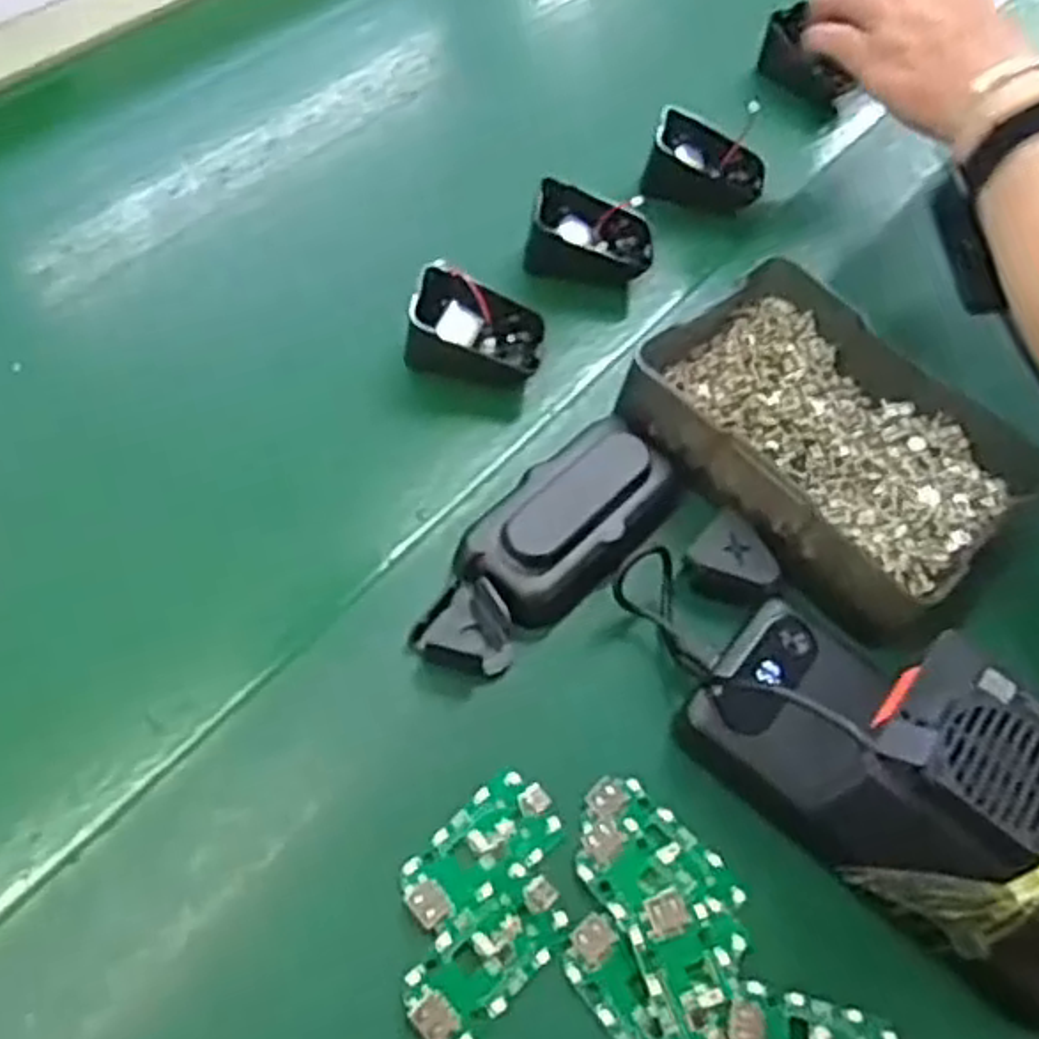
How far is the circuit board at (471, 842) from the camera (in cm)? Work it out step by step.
Edge pixels: (548, 793), (417, 925)
Real span ~ 6.6 cm
Span in the image = sqrt((548 - 417)**2 + (925 - 793)**2) = 186 px
Focal length ~ 1030 px
Depth = focal length * real span / span in the image = 1030 * 6.6 / 186 = 36.5 cm
